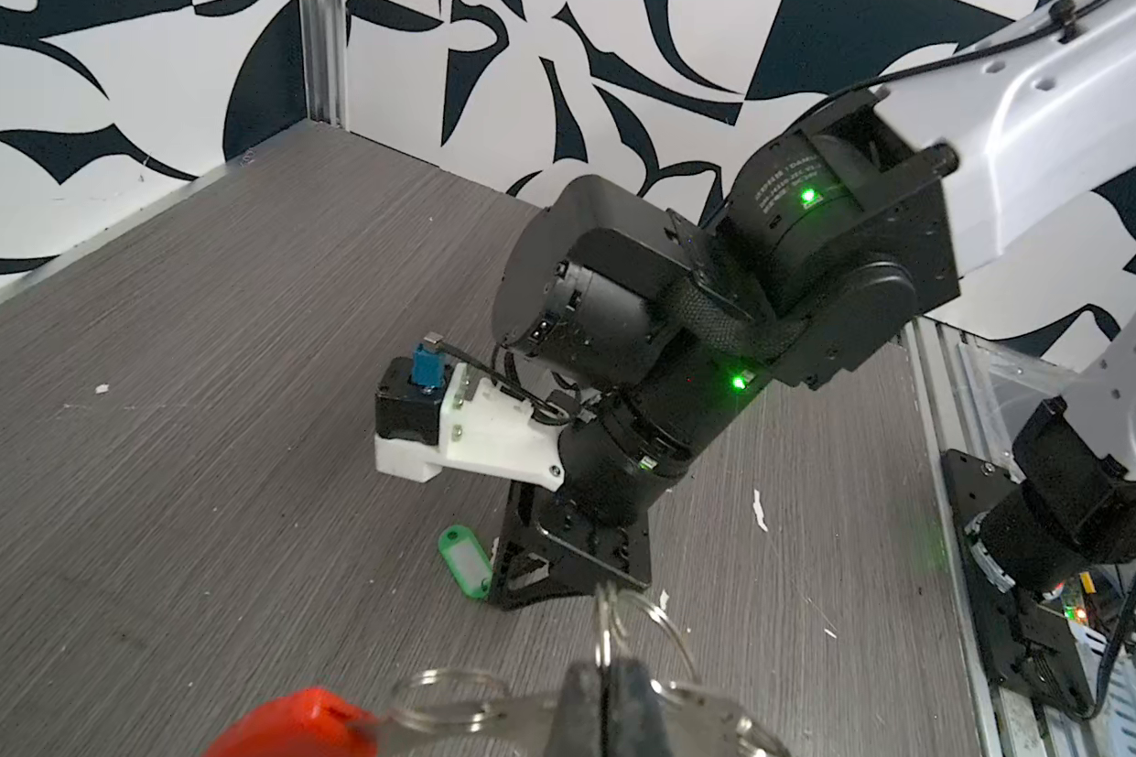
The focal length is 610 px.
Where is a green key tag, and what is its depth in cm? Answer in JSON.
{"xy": [460, 547], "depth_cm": 38.3}
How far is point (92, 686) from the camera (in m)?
0.291
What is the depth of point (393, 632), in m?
0.339
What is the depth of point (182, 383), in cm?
41.9
